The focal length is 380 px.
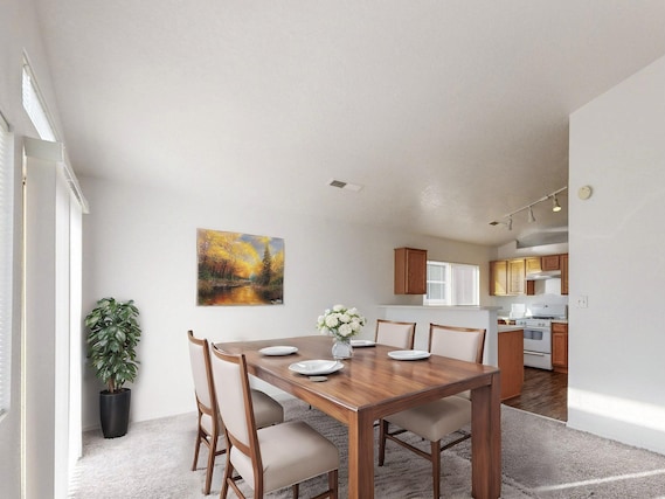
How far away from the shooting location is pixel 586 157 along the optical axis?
3.51 meters

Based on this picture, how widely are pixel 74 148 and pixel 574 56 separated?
156 inches

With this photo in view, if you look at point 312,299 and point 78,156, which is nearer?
point 78,156

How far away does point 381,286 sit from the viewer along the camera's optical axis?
19.5ft

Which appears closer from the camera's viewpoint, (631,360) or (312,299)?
(631,360)

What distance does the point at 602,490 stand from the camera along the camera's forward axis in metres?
2.43

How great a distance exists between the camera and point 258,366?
7.60 feet

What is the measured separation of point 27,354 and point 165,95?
1.84 m

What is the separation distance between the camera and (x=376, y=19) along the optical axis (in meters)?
2.27

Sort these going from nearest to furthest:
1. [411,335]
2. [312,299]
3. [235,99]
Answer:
[235,99] < [411,335] < [312,299]

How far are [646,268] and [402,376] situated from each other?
2.41 meters

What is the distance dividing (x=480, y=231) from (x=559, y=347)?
7.27 feet

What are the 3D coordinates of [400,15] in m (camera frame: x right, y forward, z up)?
(0.40, 2.28, 1.40)

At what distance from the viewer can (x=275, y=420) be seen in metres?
2.54

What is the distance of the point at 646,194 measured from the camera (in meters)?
3.14

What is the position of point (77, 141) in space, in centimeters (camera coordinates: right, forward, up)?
(-205, 295, 86)

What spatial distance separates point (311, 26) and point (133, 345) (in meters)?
2.99

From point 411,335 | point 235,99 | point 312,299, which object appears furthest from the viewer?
point 312,299

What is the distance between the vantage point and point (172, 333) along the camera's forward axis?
3.83m

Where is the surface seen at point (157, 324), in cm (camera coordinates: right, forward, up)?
(-178, 375, -76)

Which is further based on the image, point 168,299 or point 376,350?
point 168,299

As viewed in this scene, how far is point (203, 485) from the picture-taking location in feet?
7.99

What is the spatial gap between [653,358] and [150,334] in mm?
4388
